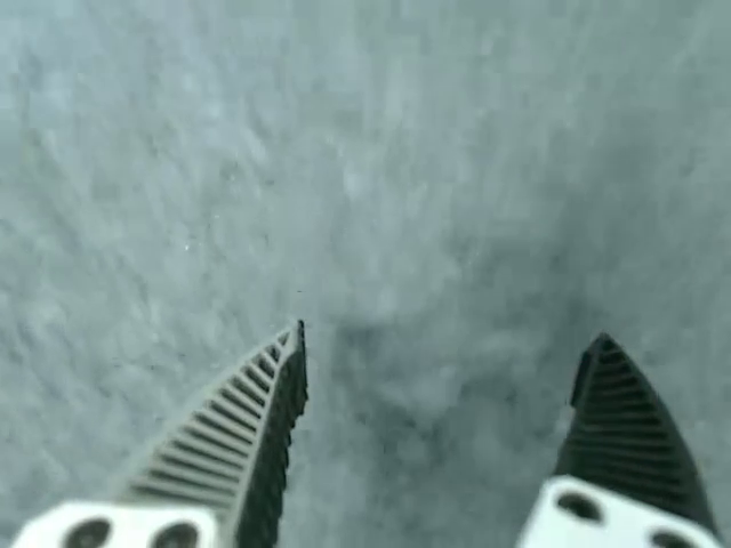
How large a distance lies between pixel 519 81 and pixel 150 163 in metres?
0.092

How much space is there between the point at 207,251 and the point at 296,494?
78mm

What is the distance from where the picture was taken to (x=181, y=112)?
122 millimetres

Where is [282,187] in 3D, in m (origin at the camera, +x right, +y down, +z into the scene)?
(-0.018, -0.021, 0.129)

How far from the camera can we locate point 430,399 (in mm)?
151

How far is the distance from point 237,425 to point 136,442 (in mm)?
76

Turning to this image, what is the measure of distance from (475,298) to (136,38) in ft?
0.346

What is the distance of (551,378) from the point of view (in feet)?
0.497

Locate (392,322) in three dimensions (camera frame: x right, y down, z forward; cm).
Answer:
(1.1, 1.4, 14.3)

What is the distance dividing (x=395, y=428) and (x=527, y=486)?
47mm

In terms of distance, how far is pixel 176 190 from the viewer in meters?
0.128

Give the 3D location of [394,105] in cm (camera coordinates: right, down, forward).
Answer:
(1.0, -4.0, 12.6)

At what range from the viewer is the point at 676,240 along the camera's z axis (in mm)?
142

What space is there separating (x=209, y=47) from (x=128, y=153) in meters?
0.032

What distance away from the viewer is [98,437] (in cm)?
14.7

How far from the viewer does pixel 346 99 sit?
125 mm

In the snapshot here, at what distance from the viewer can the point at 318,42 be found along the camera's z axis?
12.3cm

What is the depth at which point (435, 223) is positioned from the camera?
135 mm
